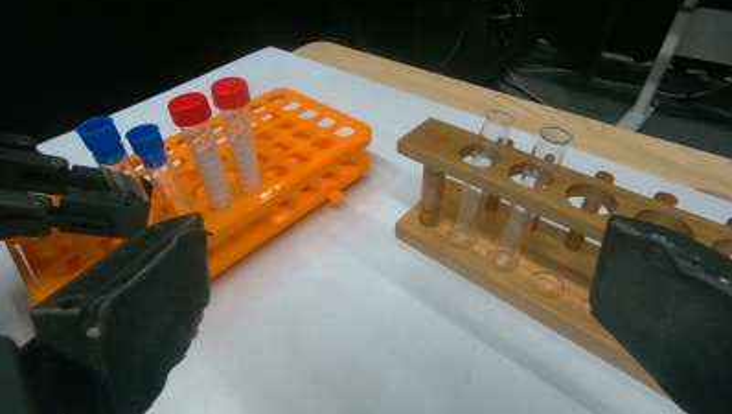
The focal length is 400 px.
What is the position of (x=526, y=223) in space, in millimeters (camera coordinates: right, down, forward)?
(91, 9, 228)

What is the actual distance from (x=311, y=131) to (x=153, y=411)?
0.710ft

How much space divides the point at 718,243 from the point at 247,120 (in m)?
0.239

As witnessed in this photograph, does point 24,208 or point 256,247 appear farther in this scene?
point 256,247

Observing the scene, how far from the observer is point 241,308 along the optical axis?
0.844ft

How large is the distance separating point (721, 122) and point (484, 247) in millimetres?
1773

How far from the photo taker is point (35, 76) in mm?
804

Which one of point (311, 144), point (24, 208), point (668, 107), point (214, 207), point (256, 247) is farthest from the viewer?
point (668, 107)

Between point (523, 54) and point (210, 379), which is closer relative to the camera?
point (210, 379)

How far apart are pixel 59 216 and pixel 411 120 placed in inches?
12.34

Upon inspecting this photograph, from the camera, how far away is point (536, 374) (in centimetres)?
21.8

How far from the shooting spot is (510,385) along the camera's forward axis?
214 millimetres

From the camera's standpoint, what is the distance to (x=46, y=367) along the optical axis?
0.051m

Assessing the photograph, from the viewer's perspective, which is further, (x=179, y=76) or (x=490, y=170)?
(x=179, y=76)

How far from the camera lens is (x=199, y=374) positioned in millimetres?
226

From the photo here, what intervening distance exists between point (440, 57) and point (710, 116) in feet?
3.391

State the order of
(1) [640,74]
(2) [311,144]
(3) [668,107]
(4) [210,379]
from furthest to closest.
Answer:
(1) [640,74] > (3) [668,107] > (2) [311,144] > (4) [210,379]

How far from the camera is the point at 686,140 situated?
4.653 ft

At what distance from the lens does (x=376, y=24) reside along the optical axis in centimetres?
153.0

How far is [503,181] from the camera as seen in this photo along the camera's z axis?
207 mm

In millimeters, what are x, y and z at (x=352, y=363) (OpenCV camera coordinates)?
(-8, 89, 227)

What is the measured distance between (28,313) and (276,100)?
0.824 feet

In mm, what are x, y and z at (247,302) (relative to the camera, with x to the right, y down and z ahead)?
(-78, 63, 260)
